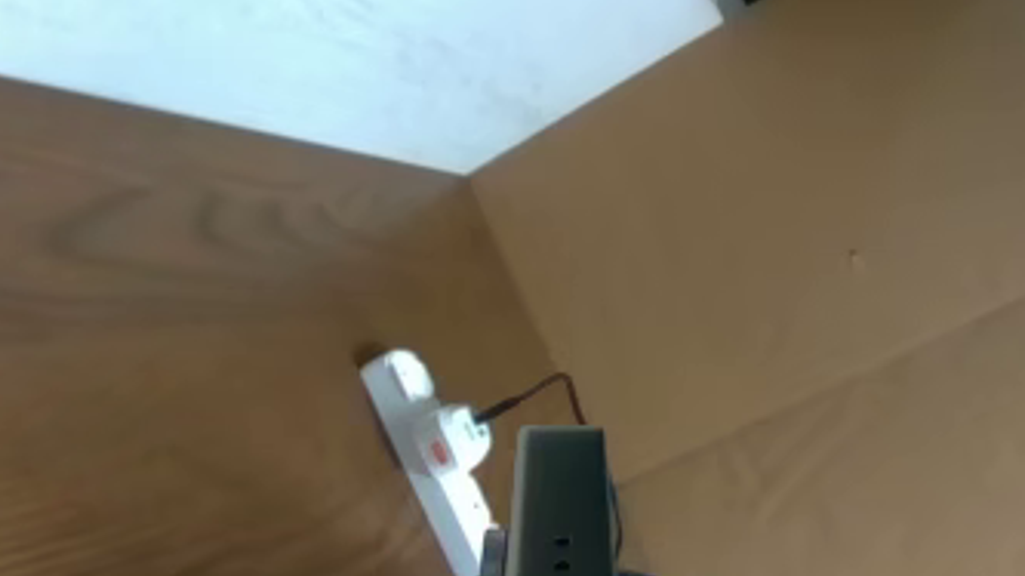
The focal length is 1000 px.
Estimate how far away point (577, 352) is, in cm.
119.0
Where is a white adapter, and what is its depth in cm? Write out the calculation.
Position in the image: (441, 442)
Opposite edges: (407, 477), (490, 437)
Apparent size = √((490 - 407)² + (477 - 437)²) = 92 px
Physical size ≈ 7.0 cm
Distance = focal length · physical size / apparent size = 1000 · 7.0 / 92 = 76.1 cm
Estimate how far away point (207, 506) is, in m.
0.559
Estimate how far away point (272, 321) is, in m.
0.707
